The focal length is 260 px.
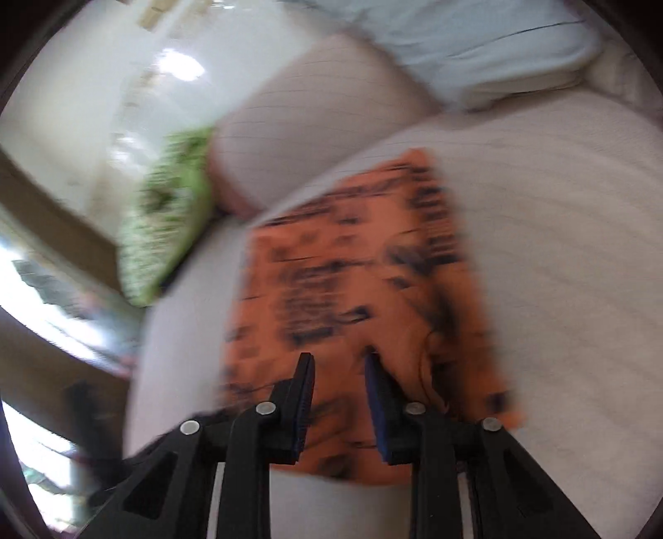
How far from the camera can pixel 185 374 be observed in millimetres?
361

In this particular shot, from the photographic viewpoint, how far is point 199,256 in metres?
0.589

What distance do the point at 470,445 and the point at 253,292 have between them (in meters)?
0.209

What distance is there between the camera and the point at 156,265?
525mm

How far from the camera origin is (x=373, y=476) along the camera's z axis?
0.099 meters

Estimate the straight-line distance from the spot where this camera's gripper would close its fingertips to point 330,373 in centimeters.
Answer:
1.3

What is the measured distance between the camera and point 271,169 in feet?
1.435

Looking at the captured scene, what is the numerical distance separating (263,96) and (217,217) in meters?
0.327

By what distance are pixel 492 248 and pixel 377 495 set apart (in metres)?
0.188

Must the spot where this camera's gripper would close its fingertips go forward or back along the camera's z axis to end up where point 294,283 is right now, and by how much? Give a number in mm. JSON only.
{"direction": "forward", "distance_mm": 65}

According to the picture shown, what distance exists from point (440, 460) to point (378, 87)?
443 mm

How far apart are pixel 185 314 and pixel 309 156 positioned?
40.1cm

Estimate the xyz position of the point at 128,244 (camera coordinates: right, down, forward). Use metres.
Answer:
(-0.514, -0.119, 0.484)

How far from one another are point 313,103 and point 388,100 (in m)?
0.122

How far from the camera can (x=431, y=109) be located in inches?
12.43

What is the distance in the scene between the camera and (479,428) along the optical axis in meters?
0.061

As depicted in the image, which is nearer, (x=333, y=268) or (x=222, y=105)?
(x=333, y=268)

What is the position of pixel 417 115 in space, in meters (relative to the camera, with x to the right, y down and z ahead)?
(0.132, -0.284, 0.330)

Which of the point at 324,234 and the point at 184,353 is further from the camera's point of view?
the point at 184,353

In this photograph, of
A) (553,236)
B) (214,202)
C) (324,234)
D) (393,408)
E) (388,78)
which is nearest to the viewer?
(393,408)

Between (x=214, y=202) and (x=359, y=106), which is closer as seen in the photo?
(x=359, y=106)

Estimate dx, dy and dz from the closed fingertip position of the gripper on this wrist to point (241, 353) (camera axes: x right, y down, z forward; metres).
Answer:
(-0.079, 0.014, 0.072)

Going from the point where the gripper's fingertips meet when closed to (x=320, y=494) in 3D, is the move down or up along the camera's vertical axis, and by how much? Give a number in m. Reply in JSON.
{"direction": "down", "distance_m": 0.111}

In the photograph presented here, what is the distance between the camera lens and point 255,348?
0.193m

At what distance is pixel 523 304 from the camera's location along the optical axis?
5.20 inches

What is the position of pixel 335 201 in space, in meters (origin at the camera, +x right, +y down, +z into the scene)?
(0.000, -0.080, 0.220)

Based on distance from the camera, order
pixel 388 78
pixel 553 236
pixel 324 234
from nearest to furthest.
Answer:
pixel 553 236 → pixel 324 234 → pixel 388 78
